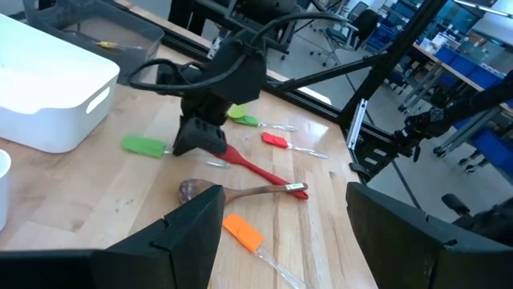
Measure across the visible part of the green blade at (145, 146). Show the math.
Physical size ≈ 6.7 cm
Edges: (121, 141), (167, 151)
Size in the image = √((167 - 121)² + (151 - 141)²) = 47 px
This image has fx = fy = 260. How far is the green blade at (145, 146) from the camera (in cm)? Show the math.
Distance = focal length · physical size / size in the image = 260 · 6.7 / 47 = 37.1 cm
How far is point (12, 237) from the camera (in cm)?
24.4
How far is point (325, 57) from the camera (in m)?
4.715
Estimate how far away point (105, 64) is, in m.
0.370
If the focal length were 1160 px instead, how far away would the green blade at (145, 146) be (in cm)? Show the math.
Distance = focal length · physical size / size in the image = 1160 · 6.7 / 47 = 165.4 cm
